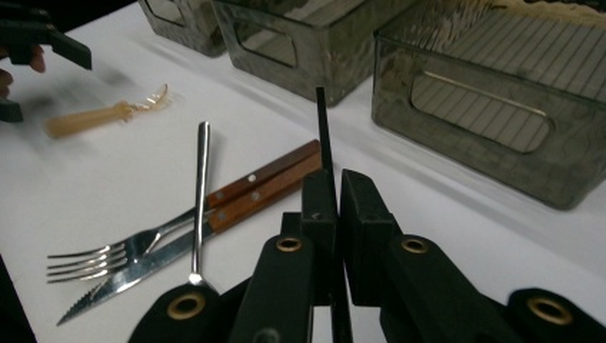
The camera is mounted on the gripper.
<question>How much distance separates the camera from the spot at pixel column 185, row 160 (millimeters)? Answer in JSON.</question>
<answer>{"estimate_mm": 268}</answer>
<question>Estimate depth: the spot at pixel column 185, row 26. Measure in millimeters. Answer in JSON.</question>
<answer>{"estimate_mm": 368}</answer>
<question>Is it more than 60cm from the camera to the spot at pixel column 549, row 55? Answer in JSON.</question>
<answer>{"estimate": false}</answer>
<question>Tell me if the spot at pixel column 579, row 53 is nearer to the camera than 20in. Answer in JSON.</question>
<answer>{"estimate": true}</answer>
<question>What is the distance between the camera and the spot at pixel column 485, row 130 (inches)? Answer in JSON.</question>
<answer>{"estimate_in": 9.4}</answer>
